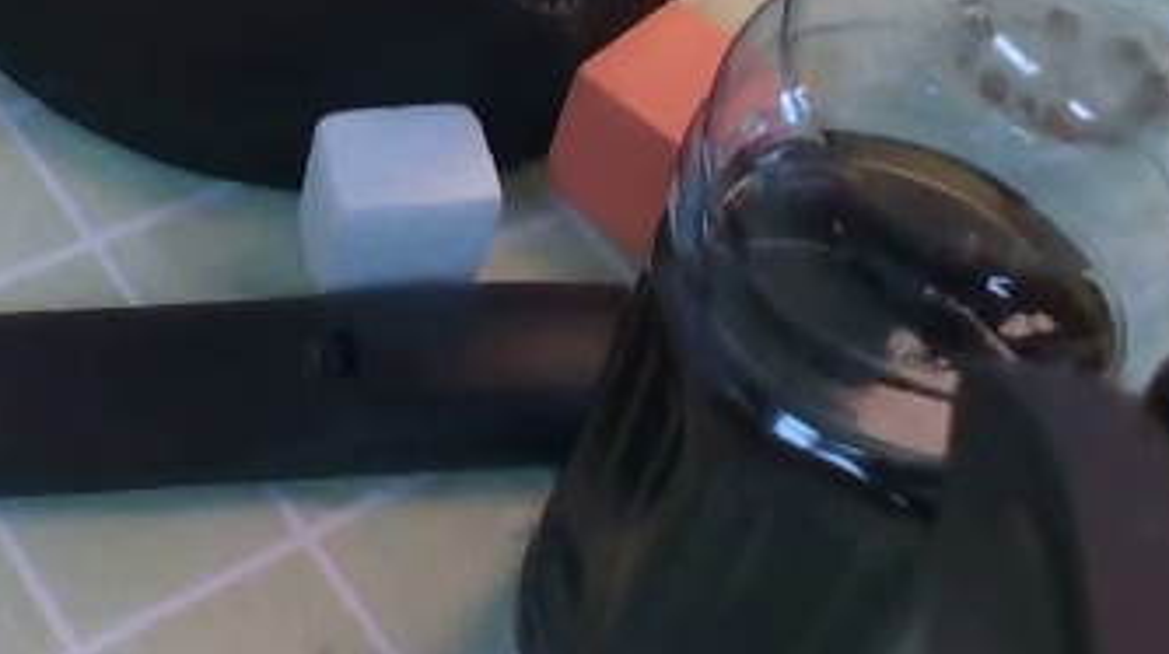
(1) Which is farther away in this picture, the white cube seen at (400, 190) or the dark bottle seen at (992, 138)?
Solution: the white cube
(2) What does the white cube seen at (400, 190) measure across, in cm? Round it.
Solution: about 4 centimeters
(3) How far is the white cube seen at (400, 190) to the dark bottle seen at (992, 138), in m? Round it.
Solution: about 0.16 meters
